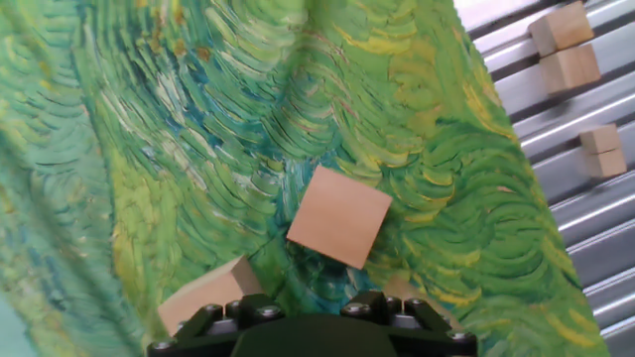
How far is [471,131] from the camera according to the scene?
383 millimetres

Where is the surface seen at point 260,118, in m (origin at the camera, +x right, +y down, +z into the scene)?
(-0.050, -0.047, 0.375)

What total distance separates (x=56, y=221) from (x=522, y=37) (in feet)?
1.394

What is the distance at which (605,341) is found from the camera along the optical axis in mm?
388

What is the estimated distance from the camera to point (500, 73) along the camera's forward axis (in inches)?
15.10

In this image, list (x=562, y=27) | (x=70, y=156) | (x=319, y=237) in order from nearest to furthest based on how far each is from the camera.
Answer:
1. (x=319, y=237)
2. (x=562, y=27)
3. (x=70, y=156)

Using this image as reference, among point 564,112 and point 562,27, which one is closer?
point 562,27

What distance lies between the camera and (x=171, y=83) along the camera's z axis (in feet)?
1.252

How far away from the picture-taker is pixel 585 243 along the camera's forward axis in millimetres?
386

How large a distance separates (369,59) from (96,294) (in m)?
0.304

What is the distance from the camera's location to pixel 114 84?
0.381 meters

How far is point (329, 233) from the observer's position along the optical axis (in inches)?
12.81

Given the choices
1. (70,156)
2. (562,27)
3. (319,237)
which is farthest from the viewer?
(70,156)

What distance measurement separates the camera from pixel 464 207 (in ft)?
1.257

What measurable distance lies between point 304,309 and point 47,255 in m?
0.223

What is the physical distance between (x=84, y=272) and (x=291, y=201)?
0.603 feet

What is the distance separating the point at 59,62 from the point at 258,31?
17.1 cm

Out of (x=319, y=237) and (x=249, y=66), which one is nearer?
(x=319, y=237)

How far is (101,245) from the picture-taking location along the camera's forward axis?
38.0 cm

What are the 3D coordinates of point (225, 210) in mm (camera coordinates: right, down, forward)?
(-81, 31, 383)

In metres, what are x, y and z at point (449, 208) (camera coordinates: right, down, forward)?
(0.111, 0.029, 0.383)

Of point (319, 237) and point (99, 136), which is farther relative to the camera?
point (99, 136)

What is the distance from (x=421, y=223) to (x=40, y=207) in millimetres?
324
